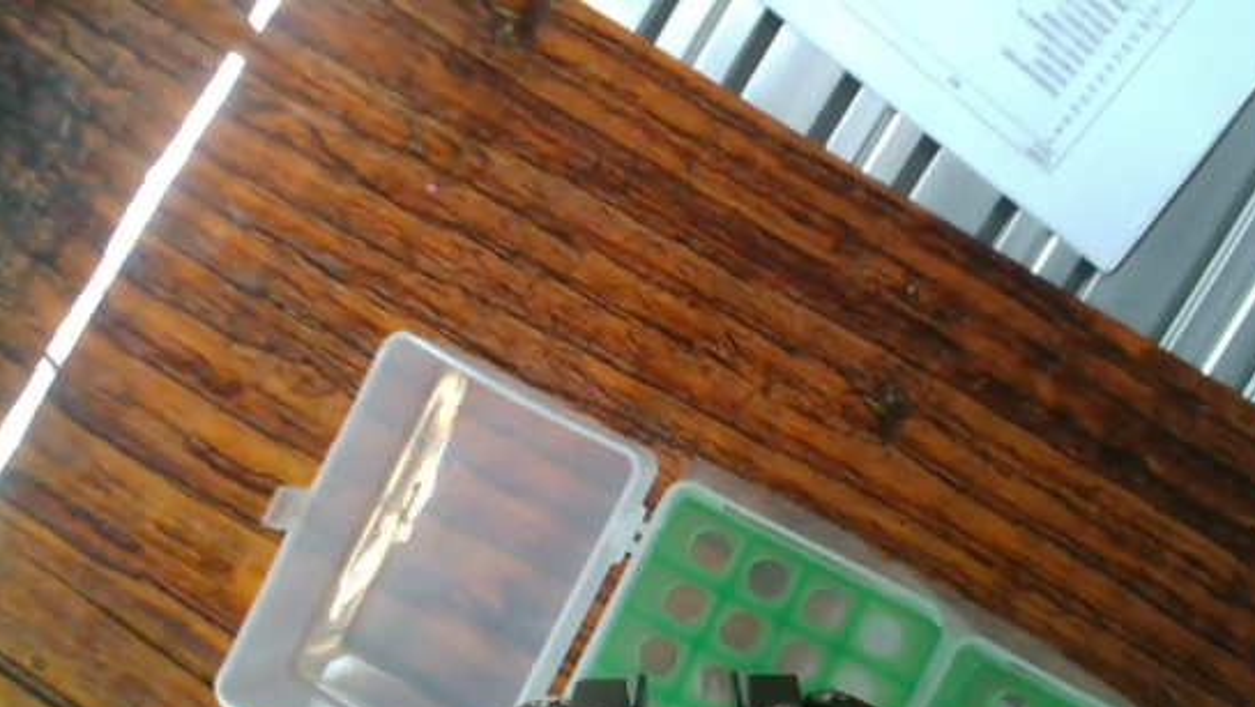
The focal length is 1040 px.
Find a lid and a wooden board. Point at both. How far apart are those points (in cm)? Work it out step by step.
Lid: at (470, 517), depth ≈ 42.0 cm
Wooden board: at (480, 183), depth ≈ 41.9 cm
Offset across the image ≈ 13.5 cm
Depth offset = 42.0 - 41.9 = 0.1 cm
Distance = √(offset across the image² + depth offset²) = √(13.5² + 0.1²) = 13.5 cm
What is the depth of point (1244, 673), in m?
0.424
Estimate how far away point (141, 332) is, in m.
0.422
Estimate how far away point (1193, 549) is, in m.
0.423
